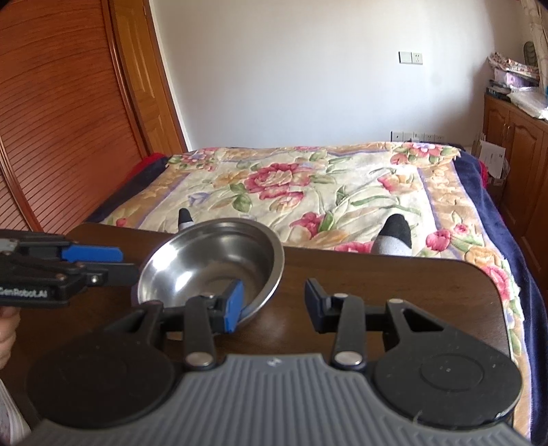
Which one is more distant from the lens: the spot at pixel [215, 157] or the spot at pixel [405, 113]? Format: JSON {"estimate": "spot at pixel [405, 113]"}
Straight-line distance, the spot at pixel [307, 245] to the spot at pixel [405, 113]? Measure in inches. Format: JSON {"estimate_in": 56.9}
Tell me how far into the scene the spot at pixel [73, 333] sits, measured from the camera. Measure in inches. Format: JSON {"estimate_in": 7.7}
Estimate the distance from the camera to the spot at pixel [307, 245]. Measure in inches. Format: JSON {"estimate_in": 26.3}
